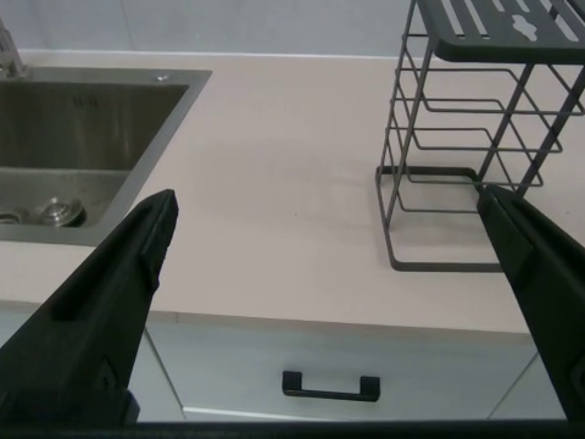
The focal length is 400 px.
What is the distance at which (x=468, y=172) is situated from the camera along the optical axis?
1.534 ft

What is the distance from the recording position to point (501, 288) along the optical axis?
0.349 metres

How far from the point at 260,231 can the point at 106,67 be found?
1.700 feet

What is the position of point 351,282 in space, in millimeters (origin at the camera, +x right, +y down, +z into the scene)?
(53, 57, 358)

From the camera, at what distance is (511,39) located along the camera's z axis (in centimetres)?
24.6

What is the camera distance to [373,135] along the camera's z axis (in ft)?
1.772

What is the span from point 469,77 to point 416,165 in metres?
0.310

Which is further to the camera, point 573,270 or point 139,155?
point 139,155

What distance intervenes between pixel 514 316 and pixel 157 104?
1.988 ft

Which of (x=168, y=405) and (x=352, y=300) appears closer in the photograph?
(x=352, y=300)

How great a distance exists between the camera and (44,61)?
2.477ft

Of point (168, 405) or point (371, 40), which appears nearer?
point (168, 405)

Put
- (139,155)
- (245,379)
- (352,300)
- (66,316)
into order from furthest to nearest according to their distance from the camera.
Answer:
(139,155), (245,379), (352,300), (66,316)

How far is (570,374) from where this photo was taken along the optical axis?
0.279ft

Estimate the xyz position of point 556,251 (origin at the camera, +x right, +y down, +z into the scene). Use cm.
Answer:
(6.4, 0.8, 9.5)

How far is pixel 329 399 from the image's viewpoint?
0.461 m

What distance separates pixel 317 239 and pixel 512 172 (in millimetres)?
268

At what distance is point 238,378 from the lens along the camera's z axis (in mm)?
440

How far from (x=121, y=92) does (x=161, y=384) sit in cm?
47.8

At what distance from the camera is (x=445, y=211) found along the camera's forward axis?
0.407 m

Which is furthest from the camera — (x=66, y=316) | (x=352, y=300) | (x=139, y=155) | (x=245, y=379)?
(x=139, y=155)

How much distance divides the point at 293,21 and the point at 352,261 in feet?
1.781

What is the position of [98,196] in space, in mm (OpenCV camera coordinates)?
(-346, -40, 718)
